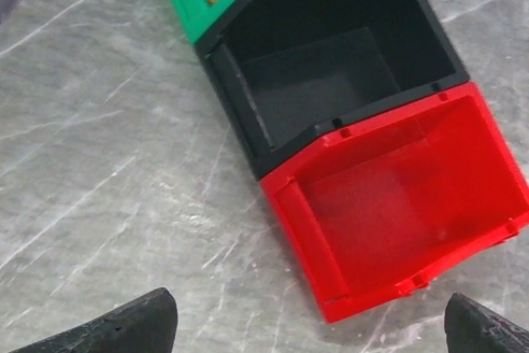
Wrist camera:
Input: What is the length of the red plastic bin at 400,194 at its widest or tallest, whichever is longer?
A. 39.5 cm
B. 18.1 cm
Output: B.
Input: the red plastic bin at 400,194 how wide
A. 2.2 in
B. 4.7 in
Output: B.
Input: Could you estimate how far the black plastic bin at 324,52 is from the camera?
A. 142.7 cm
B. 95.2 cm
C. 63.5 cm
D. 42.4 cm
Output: D.
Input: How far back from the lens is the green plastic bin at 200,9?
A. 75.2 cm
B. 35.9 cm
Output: B.
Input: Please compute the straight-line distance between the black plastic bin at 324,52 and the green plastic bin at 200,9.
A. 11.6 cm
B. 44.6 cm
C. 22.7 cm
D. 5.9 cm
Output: A.
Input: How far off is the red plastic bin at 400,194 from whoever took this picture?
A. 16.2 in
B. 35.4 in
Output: A.
